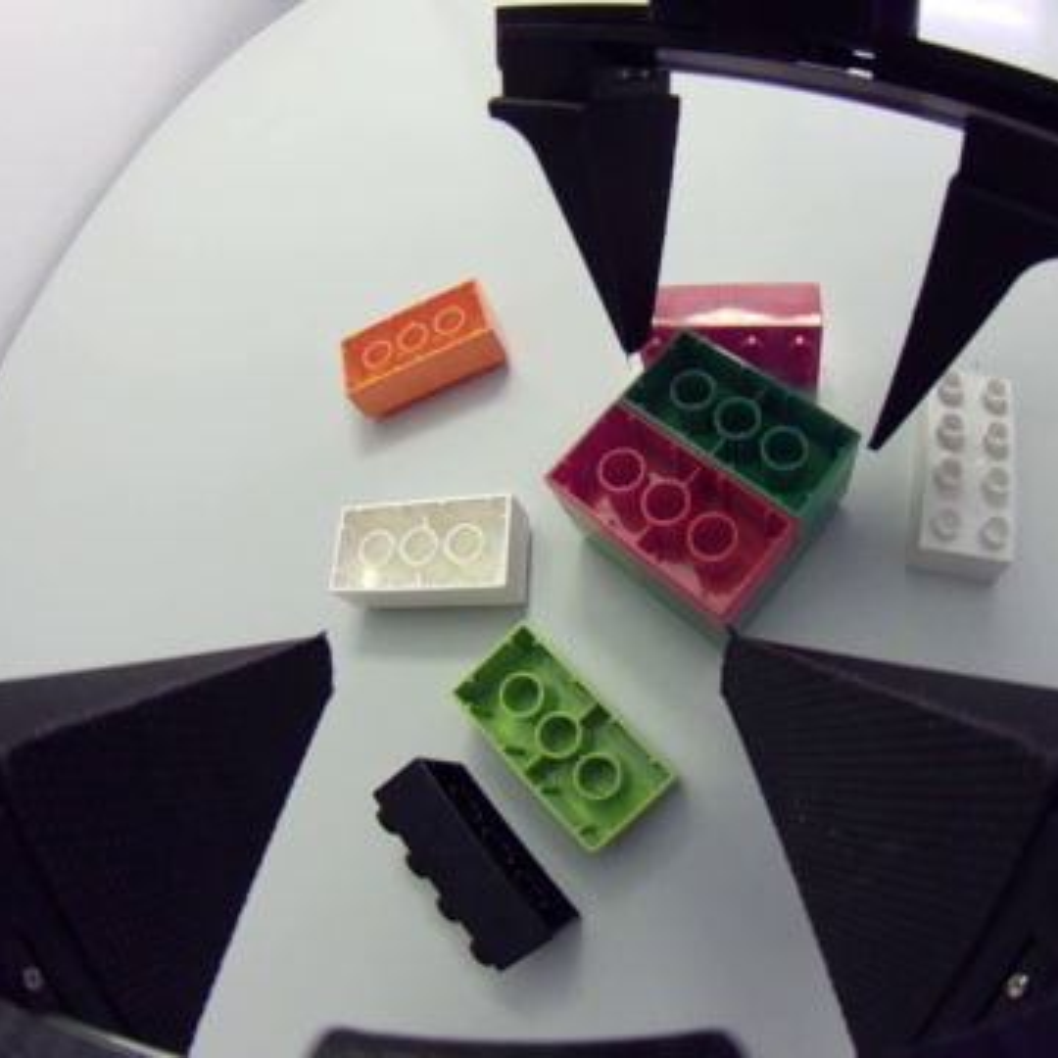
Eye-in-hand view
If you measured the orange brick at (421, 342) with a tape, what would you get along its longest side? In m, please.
Around 0.06 m

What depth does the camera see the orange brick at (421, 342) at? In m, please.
Around 0.25 m

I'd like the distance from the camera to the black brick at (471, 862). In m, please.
Around 0.15 m

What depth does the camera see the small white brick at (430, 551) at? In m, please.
Around 0.21 m

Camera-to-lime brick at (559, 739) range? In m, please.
Around 0.18 m

